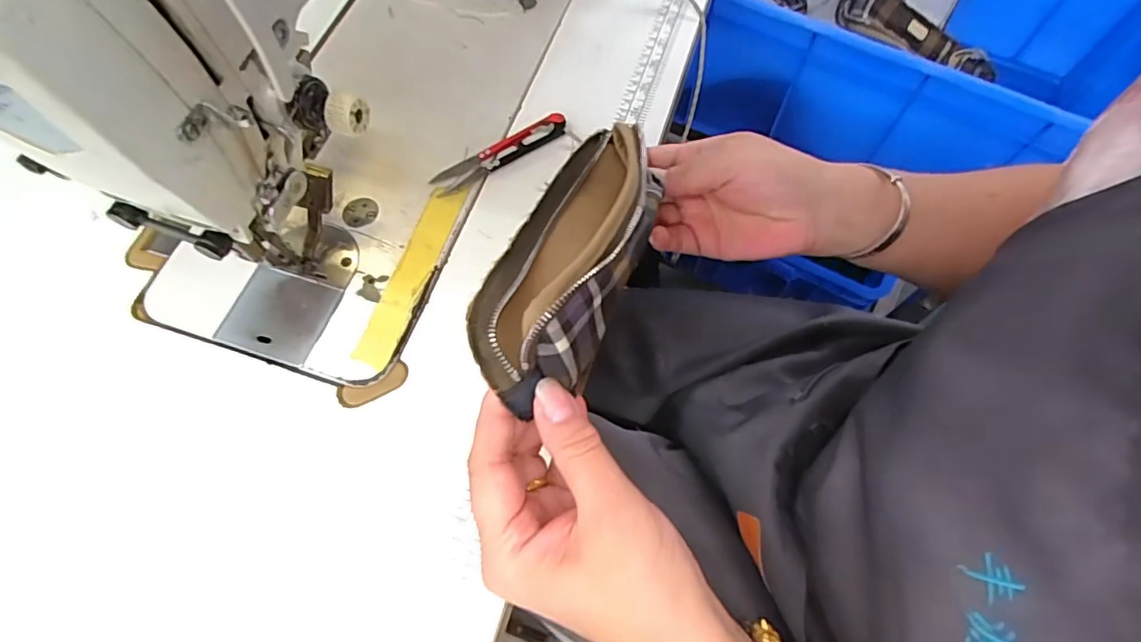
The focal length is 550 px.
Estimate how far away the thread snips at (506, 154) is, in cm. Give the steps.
Opposite edges: (434, 185), (564, 117)
Actual size ≈ 10.7 cm
Size in pixels = √((564 − 434)² + (185 − 117)²) = 147 px
Distance = focal length × actual size / size in pixels = 550 × 10.7 / 147 = 40.0 cm
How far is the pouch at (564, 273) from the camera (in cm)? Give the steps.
Opposite edges: (634, 123), (506, 407)
Actual size ≈ 15.3 cm
Size in pixels = √((634 − 506)² + (407 − 123)²) = 312 px
Distance = focal length × actual size / size in pixels = 550 × 15.3 / 312 = 27.0 cm
